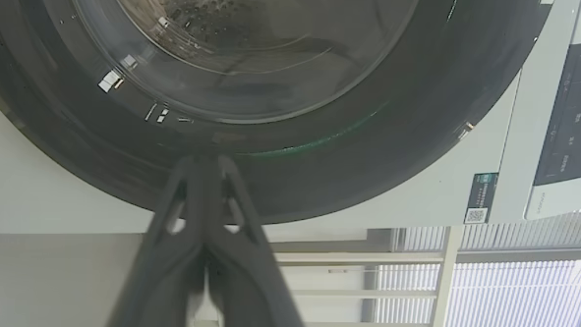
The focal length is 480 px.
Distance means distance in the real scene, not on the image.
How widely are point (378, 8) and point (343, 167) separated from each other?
142 millimetres

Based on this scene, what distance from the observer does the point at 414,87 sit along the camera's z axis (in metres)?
0.418

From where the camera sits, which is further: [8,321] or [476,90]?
[8,321]

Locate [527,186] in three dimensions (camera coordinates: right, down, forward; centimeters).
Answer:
(24.4, 2.3, 53.7)

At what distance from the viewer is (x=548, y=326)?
0.932 meters

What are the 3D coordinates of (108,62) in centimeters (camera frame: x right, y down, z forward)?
(-16.2, -9.0, 40.8)

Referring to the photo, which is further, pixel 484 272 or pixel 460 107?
pixel 484 272

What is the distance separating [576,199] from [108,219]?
20.11 inches

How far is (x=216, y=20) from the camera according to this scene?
428mm

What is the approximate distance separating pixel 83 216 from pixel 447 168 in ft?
1.285

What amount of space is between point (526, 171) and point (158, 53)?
388 mm

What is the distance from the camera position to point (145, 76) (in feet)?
1.434

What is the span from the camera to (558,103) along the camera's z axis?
48.8 cm

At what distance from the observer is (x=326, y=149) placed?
441 millimetres

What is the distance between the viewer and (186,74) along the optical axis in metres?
0.446

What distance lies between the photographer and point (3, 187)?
0.494m

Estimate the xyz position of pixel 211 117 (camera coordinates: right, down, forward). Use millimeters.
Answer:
(-71, -41, 435)

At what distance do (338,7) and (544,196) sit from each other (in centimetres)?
31.0

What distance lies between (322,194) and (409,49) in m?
0.147

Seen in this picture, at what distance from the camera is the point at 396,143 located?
1.426 feet
